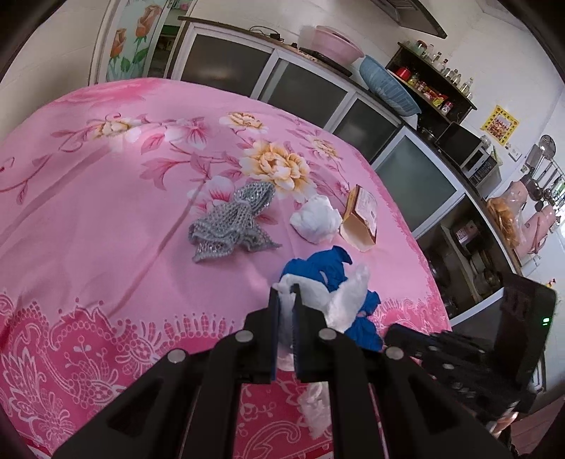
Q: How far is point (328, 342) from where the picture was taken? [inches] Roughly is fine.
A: 3
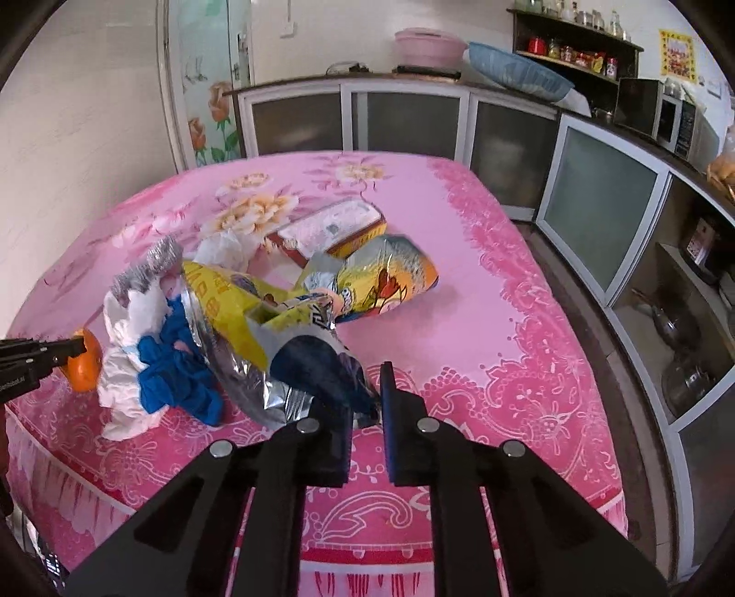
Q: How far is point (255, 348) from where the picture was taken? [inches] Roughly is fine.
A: 4
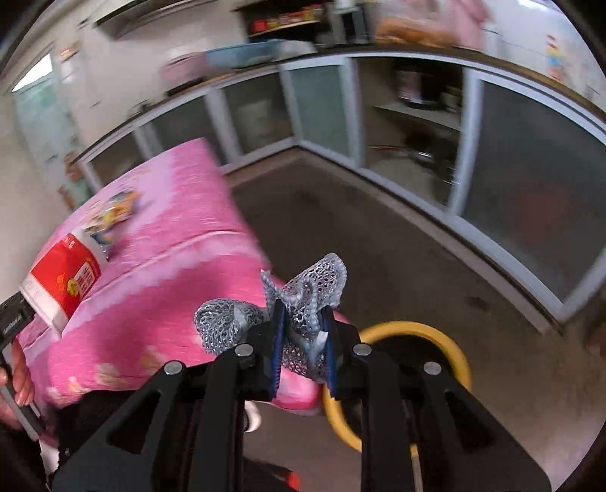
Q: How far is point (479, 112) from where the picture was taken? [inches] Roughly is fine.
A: 17
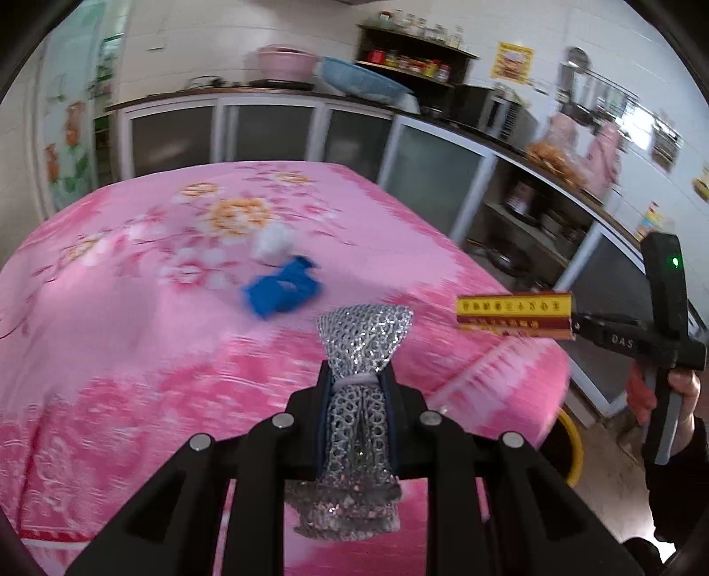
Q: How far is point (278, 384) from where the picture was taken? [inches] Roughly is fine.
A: 8
